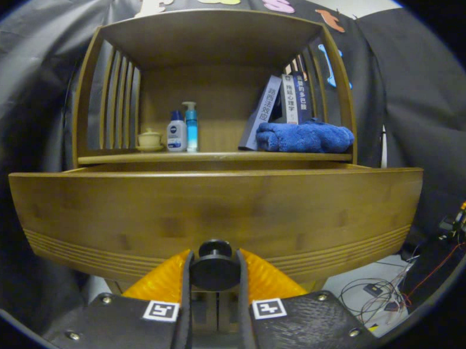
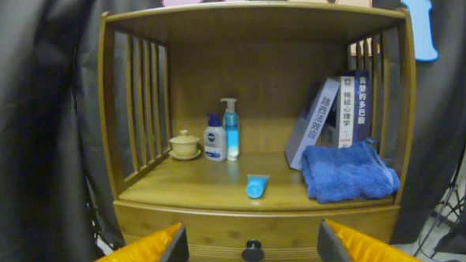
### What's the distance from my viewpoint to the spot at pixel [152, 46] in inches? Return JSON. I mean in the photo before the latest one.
{"answer_in": 16.1}

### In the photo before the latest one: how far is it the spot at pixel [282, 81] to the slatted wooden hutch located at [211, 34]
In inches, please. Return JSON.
{"answer_in": 9.7}

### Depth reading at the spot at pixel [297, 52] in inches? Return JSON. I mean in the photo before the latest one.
{"answer_in": 18.5}

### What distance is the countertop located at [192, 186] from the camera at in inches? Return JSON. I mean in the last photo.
{"answer_in": 20.3}

